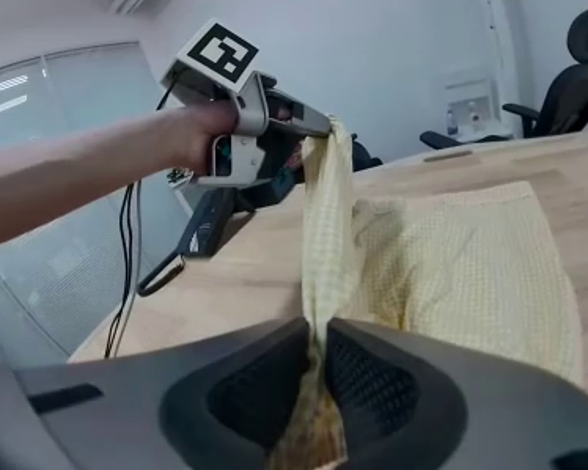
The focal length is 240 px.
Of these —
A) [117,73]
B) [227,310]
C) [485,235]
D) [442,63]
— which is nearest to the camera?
[485,235]

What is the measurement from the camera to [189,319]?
0.36 metres

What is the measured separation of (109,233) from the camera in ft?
5.79

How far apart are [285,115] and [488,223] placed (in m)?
0.29

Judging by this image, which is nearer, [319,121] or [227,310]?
[319,121]

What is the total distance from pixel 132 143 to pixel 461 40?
2.03m

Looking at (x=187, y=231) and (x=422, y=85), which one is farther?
(x=422, y=85)

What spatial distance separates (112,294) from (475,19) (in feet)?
11.36

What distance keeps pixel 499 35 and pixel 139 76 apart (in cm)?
314.4

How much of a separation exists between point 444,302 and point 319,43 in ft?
6.65

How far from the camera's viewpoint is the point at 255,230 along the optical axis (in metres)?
0.55

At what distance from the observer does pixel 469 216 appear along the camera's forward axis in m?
0.28

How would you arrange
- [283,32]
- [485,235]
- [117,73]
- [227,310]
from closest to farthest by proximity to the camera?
[485,235], [227,310], [283,32], [117,73]

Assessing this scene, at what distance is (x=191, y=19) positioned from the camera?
168.8 cm

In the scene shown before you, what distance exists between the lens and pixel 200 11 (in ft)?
5.30

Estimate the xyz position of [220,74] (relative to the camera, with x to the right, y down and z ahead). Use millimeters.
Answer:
(-69, -141, 181)

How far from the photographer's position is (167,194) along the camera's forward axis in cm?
213.3

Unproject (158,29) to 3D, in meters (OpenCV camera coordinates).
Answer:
(-1.573, -2.173, 1.854)

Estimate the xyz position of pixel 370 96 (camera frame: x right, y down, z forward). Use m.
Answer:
(0.593, -1.087, 1.607)

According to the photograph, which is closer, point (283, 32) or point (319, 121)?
point (319, 121)

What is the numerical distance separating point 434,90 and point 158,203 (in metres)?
2.56

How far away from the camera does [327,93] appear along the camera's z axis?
1713 mm

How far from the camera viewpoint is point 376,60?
4.663ft
